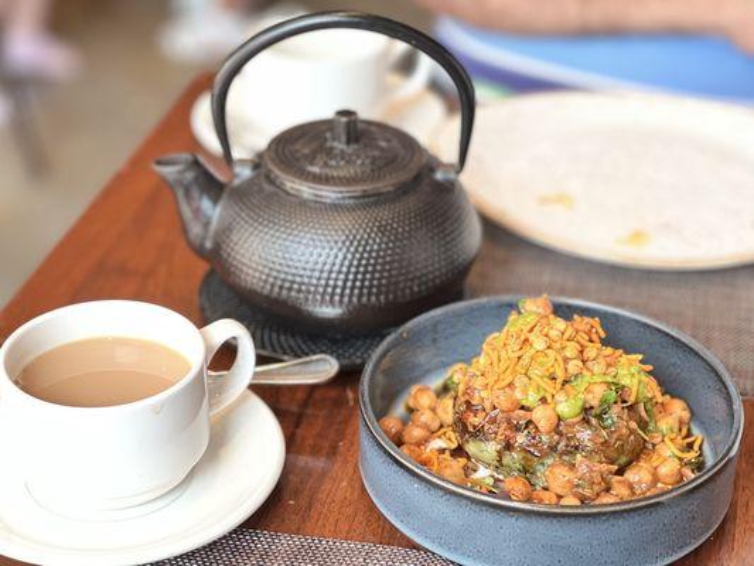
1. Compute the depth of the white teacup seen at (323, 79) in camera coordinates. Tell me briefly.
Estimated at 1.024 m.
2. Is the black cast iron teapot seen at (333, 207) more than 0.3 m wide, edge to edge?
no
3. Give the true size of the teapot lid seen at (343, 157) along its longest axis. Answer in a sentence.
That's around 0.079 m.
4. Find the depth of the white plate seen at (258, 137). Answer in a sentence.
It's 1.051 m away.
